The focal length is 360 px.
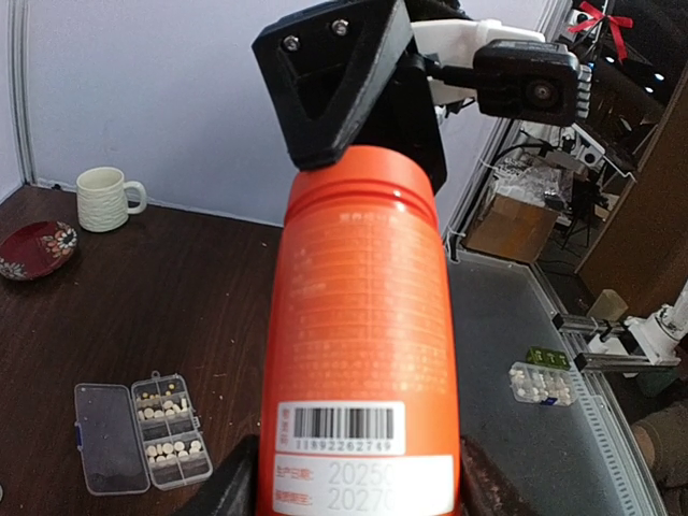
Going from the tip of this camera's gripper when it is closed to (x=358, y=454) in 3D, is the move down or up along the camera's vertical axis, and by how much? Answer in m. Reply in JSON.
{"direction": "up", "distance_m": 0.017}

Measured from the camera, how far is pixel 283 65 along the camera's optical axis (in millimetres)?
127

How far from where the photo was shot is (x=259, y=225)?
68.2cm

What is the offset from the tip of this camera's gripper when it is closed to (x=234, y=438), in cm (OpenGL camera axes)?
(-13.2, -13.4, -26.3)

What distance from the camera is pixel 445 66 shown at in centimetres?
15.1

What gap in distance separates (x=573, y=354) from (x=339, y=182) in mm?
728

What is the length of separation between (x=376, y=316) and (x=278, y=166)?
658 mm

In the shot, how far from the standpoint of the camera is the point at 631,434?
490mm

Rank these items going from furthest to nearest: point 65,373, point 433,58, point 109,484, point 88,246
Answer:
point 88,246 → point 65,373 → point 109,484 → point 433,58

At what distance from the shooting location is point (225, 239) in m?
0.620

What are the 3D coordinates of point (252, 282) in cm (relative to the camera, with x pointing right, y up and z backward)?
(-16.1, -2.1, -55.7)

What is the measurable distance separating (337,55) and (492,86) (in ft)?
0.242

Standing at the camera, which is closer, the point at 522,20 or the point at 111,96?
the point at 522,20

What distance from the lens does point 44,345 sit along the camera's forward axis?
0.345m

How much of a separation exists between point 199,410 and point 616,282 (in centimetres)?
295.3

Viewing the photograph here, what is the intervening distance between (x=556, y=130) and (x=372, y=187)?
0.722 m

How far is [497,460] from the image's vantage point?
0.411m

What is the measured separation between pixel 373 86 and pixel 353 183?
0.132 feet

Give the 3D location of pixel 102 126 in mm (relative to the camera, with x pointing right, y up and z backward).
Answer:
(-517, 293, -582)

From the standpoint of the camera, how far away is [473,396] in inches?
19.35

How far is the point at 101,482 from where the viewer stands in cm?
26.1

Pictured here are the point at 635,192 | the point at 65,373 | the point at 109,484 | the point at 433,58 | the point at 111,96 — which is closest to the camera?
the point at 433,58

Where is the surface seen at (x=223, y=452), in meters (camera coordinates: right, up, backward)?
(-0.141, -0.197, -0.339)

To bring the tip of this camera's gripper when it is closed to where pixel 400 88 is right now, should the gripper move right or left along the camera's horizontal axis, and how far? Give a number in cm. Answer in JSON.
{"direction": "right", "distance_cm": 2.0}

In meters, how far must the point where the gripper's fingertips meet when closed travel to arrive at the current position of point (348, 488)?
0.035

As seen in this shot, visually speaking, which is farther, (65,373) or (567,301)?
(567,301)
